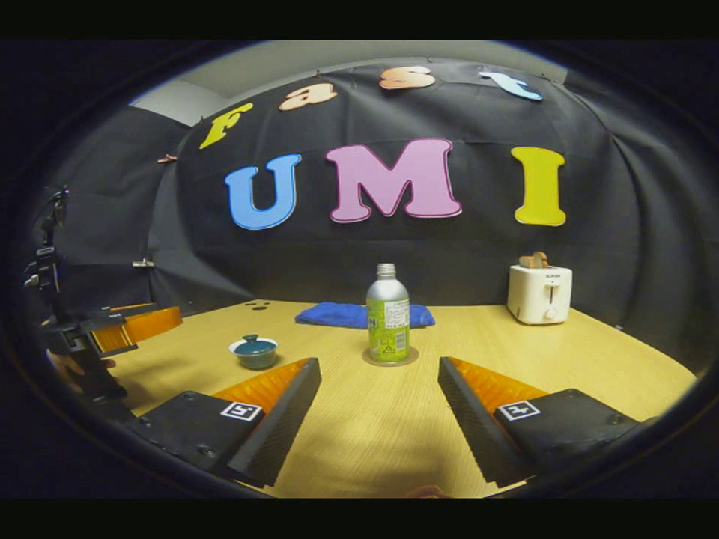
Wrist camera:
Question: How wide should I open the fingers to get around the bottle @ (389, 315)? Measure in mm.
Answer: Approx. 61 mm.

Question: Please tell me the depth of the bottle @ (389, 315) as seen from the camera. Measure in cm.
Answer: Approx. 33.9 cm.

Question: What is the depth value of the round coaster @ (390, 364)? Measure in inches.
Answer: Approx. 14.0 in.

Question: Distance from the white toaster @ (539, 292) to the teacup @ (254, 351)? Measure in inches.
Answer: Approx. 21.5 in.

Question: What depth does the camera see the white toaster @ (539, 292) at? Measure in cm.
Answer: Approx. 43.3 cm.

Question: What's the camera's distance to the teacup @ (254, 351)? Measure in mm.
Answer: Approx. 327 mm.

